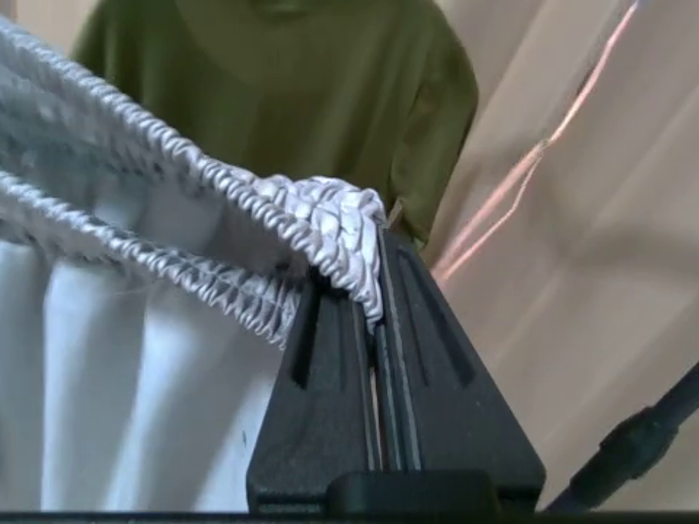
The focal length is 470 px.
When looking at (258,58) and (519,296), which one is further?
(519,296)

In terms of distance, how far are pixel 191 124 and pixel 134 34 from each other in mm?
93

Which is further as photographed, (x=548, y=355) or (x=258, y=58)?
(x=548, y=355)

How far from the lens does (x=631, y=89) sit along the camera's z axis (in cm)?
47.0

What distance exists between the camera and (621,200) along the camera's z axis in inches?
19.95

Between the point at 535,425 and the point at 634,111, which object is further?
the point at 535,425

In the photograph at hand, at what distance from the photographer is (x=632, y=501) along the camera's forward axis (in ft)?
2.02

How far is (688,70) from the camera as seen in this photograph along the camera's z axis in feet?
1.46

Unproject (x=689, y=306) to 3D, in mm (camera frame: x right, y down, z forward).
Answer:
(358, 47, 507)

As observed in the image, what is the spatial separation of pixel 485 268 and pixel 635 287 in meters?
0.16

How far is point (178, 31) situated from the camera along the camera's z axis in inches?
15.98

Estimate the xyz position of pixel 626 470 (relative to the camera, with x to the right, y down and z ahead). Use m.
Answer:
(0.199, 0.150, 0.344)

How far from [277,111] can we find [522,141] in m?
0.27

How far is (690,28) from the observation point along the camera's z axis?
43.4 cm

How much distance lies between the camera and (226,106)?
0.45 meters

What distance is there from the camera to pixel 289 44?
17.28 inches

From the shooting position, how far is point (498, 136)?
543 mm

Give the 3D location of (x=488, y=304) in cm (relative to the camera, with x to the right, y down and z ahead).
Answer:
(18.0, 5.6, 61.8)

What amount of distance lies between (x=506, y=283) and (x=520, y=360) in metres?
0.11

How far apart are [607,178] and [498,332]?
9.03 inches

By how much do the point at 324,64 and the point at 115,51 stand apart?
0.618ft
